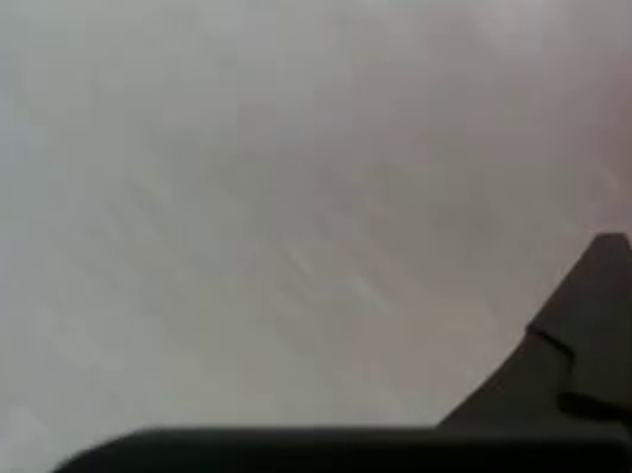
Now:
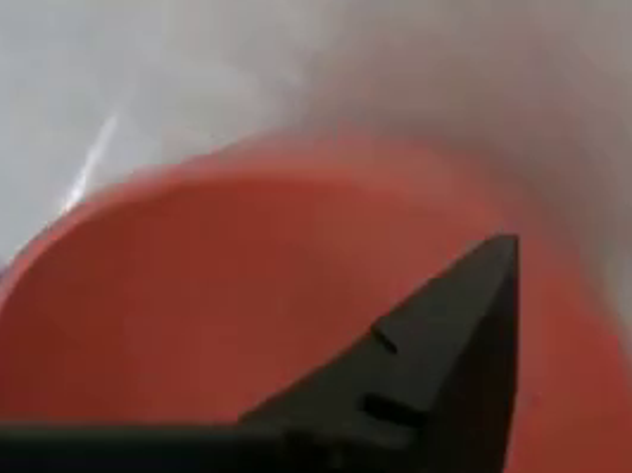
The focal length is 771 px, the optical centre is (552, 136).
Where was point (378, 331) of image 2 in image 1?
on the gripper
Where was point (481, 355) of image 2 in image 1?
on the gripper
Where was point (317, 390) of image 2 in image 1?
on the gripper
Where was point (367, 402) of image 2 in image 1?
on the gripper
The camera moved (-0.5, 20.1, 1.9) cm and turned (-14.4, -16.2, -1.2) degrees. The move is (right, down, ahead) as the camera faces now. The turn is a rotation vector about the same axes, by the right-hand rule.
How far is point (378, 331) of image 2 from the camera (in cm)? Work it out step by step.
In image 1: it moves with the camera, so can't triangulate
Estimated depth ≈ 7.5 cm
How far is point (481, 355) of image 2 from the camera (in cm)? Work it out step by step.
In image 1: it moves with the camera, so can't triangulate
Estimated depth ≈ 7.5 cm
